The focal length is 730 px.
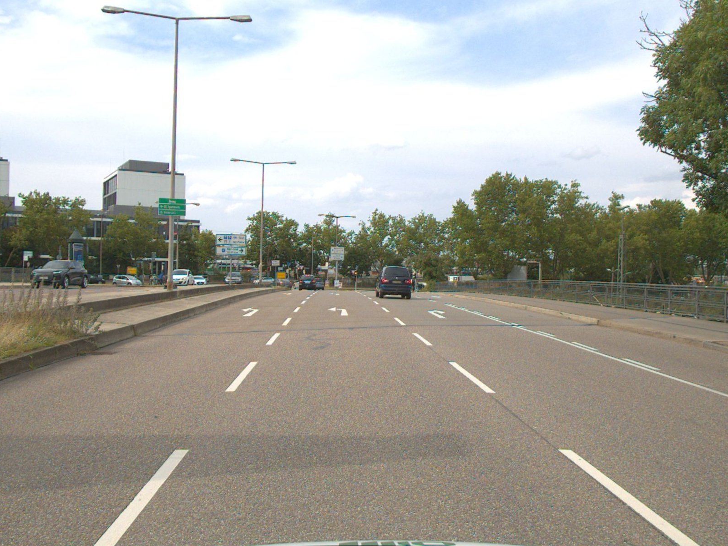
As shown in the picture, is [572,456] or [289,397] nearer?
[572,456]

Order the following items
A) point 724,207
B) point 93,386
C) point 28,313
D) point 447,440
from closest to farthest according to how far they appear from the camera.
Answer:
point 447,440 < point 93,386 < point 28,313 < point 724,207

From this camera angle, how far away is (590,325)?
74.7 ft

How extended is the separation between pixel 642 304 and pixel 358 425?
2394 centimetres

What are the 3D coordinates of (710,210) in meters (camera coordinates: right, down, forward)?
(10.37, -1.78, 22.08)

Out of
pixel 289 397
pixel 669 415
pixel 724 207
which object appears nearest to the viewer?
pixel 669 415

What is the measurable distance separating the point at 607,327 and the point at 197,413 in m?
16.3

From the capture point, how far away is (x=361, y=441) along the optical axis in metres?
6.83

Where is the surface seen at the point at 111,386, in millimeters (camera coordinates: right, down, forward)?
(-3359, 1437, 9762)

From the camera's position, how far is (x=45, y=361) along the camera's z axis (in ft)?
37.6

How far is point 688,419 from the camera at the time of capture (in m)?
8.12

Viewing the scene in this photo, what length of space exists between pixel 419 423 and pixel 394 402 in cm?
117

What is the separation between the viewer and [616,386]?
10.3 m

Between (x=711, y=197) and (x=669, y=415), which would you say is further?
(x=711, y=197)

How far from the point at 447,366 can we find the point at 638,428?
183 inches

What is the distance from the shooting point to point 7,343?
35.0 feet

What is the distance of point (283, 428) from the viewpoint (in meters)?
7.27

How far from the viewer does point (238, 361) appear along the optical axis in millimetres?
12445

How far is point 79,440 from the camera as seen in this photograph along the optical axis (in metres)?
6.59

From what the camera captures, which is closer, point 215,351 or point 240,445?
point 240,445

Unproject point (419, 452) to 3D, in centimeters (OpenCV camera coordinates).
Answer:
(47, 147, 634)

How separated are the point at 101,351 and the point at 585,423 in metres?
9.65

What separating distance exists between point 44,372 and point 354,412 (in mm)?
5517
